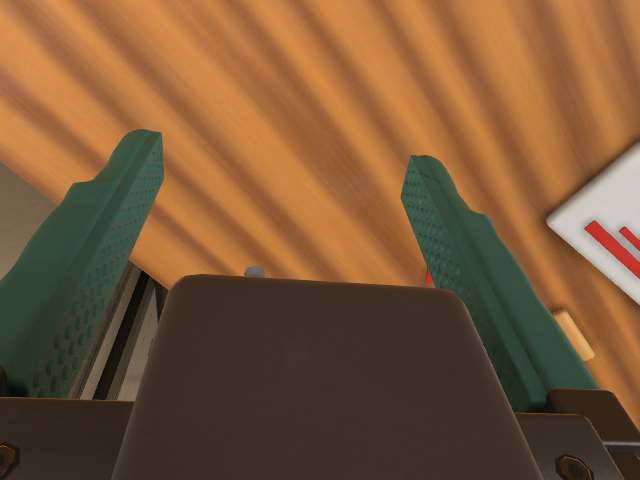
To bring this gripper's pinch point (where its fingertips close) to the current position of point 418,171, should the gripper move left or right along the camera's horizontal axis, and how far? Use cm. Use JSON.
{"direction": "right", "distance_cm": 4.2}

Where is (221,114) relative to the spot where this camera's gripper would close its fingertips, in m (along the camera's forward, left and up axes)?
(0.168, 0.056, 0.060)

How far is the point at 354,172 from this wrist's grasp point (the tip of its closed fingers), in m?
0.204

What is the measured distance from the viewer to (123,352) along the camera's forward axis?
2.610 feet

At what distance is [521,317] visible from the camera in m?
0.100

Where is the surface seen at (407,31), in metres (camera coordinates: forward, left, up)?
(0.312, -0.055, 0.132)

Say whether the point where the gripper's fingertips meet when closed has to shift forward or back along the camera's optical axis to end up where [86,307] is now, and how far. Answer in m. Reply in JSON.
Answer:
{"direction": "back", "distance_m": 0.069}

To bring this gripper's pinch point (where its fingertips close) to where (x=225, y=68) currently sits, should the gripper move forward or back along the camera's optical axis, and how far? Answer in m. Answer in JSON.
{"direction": "forward", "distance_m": 0.151}

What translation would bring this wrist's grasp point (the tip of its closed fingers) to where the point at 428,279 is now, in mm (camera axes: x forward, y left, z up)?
(258, -104, -59)

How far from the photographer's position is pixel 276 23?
0.305 meters

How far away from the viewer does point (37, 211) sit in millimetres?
610

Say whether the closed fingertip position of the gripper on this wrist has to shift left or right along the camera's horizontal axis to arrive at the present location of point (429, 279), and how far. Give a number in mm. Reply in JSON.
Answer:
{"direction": "right", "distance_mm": 105}

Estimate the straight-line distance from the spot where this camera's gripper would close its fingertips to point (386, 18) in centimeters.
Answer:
18.8

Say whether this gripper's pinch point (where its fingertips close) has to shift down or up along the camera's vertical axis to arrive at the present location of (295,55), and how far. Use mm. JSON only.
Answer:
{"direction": "up", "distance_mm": 93}

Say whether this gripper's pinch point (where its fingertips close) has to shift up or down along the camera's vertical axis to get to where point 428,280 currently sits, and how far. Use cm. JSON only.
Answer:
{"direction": "down", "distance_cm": 6.0}

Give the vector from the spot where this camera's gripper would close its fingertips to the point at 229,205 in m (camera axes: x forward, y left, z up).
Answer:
(0.208, 0.058, 0.001)

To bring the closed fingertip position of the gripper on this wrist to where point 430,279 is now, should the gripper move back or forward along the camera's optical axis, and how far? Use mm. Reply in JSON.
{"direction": "forward", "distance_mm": 258}
